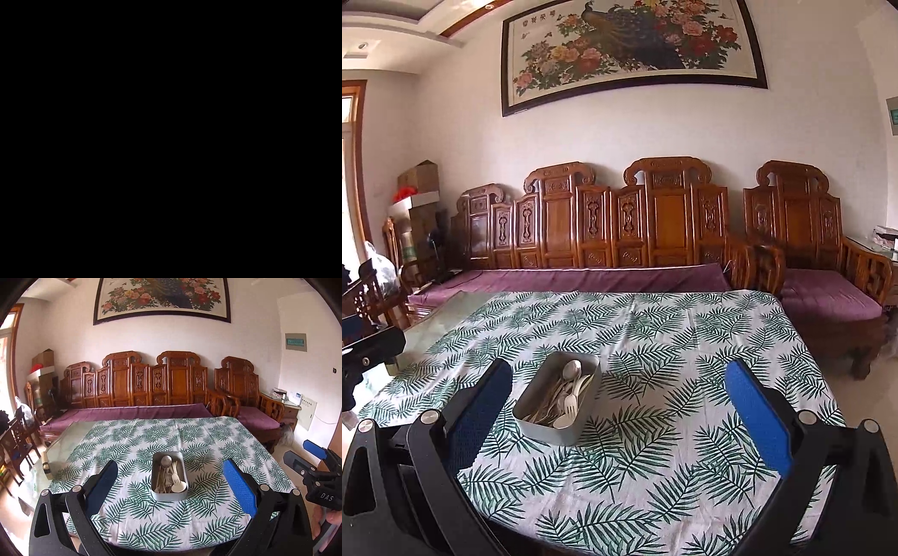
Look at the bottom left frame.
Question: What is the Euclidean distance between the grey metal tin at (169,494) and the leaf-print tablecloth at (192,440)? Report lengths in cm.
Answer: about 38.6 centimeters

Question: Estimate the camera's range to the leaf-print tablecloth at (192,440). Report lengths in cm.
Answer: about 71.1 centimeters

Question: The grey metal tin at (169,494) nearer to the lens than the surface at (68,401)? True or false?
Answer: true

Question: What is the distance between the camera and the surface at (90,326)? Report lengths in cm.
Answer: about 116.1 centimeters

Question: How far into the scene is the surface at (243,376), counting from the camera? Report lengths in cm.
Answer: about 148.8 centimeters

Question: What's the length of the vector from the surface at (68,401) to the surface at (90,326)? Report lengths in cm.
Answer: about 112.1 centimeters

